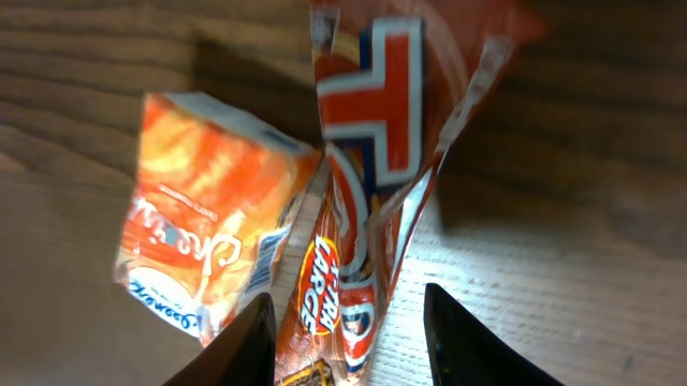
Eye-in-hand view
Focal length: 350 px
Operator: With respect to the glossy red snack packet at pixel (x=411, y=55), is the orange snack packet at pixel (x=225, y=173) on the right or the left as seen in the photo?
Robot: left
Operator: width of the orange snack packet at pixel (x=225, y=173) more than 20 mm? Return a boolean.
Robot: true
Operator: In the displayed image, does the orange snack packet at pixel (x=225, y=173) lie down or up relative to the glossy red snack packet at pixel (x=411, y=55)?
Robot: down
